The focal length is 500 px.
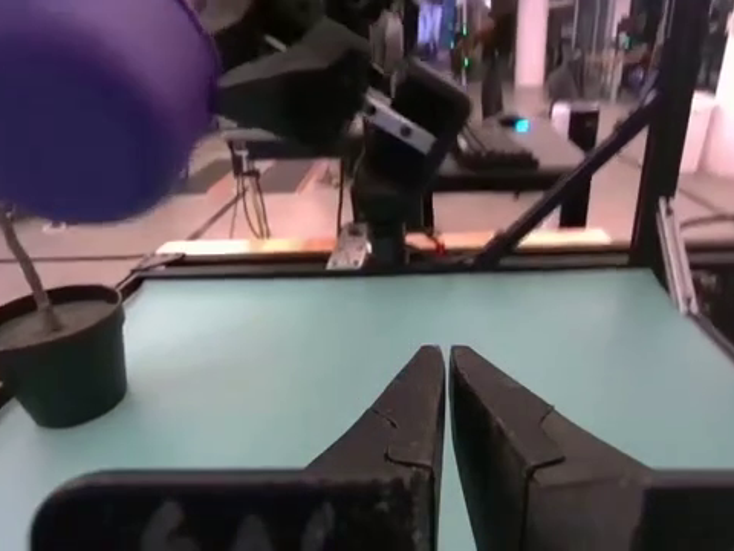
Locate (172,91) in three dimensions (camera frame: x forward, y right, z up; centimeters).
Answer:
(15.1, -5.7, 5.5)

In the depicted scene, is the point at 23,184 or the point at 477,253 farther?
the point at 477,253

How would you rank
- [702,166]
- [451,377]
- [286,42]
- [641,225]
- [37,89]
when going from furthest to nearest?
[702,166] > [641,225] > [286,42] > [37,89] > [451,377]

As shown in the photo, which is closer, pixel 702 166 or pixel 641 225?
pixel 641 225

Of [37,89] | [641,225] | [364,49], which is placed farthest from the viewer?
[641,225]

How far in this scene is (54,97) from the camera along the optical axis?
0.13 m

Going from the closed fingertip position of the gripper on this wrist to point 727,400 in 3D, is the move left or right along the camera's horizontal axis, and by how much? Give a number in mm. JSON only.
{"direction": "right", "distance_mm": 309}

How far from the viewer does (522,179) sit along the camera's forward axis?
100.0 cm

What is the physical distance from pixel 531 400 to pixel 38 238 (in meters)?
4.39

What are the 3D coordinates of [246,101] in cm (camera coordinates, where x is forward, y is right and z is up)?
(19.1, -4.5, 6.6)

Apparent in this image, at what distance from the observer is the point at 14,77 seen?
130mm

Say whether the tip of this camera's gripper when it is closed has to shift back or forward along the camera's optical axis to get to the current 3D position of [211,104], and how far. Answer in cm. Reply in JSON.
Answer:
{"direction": "forward", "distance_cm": 7.0}

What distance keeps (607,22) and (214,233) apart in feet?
12.07

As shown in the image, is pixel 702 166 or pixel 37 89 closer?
pixel 37 89

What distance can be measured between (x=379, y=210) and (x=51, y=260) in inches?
132.79

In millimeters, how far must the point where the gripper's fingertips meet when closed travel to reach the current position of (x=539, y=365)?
421

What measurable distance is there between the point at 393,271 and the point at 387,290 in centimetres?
5.0

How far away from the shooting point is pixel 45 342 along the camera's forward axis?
412 mm

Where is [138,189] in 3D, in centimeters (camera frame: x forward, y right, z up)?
(15.2, -6.8, 2.6)

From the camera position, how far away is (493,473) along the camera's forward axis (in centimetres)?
6.9

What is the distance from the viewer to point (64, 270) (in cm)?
316.7

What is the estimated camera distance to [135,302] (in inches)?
26.98

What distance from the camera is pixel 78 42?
131 millimetres

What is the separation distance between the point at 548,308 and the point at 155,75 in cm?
53.8

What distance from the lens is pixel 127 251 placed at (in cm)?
337.8

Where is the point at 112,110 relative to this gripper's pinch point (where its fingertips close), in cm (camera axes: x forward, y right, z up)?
(3.0, -8.6, 6.5)

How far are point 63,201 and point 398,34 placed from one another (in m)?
0.25
